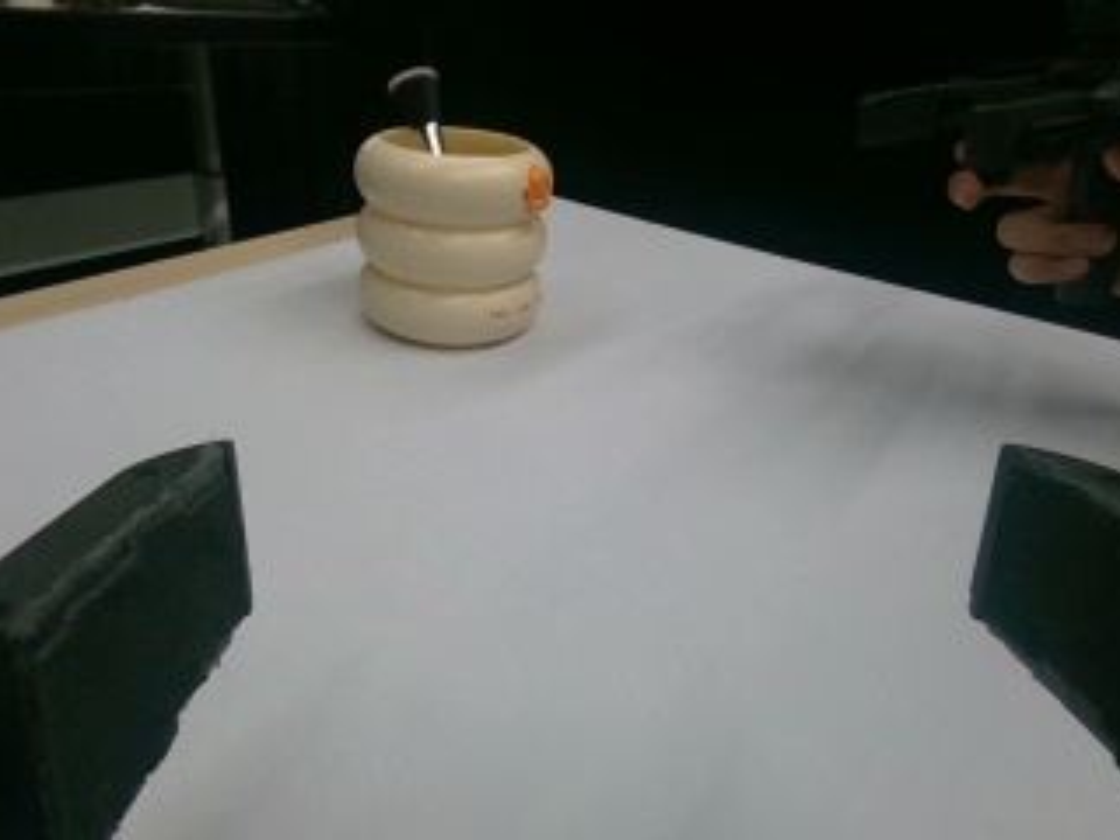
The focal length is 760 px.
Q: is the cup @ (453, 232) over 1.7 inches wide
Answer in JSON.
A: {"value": true}
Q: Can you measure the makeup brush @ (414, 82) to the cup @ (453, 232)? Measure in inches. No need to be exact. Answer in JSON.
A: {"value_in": 4}
